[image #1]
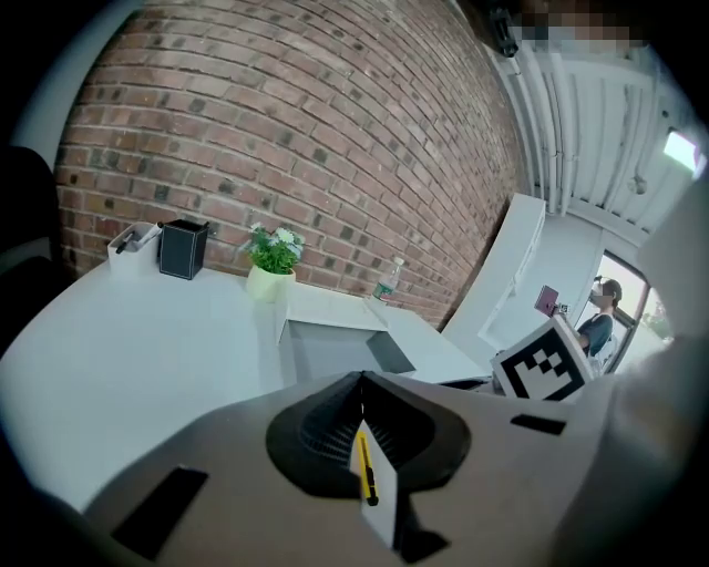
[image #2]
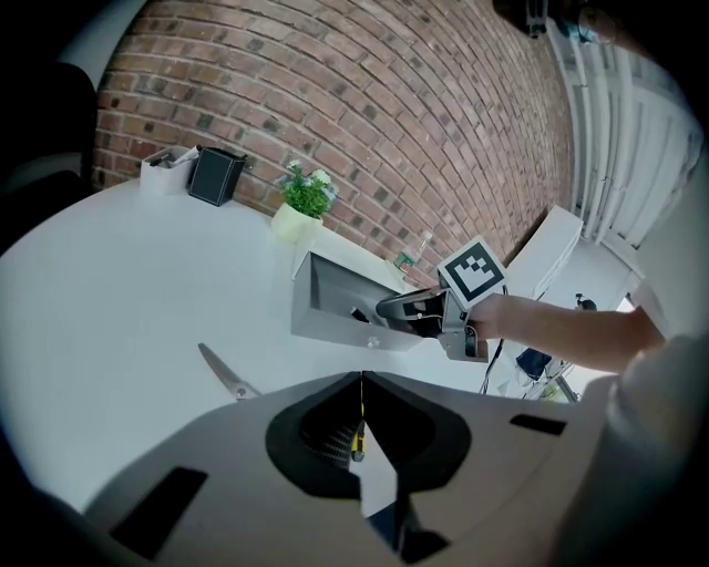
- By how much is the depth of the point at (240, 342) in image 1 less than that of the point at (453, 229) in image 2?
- 45.2 cm
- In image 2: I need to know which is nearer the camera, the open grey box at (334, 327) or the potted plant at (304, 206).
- The open grey box
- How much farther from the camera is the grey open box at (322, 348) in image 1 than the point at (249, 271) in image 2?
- 8.4 cm
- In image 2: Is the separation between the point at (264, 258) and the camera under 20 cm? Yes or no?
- No
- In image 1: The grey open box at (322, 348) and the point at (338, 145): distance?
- 54.0 cm
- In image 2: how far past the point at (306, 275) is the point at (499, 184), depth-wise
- 35.7 cm
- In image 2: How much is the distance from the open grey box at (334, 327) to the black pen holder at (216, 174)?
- 41.2 cm
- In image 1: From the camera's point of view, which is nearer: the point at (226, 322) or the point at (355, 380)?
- The point at (355, 380)
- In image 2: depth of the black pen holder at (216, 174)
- 25.9 cm
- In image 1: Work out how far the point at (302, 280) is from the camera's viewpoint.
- 55.4 cm
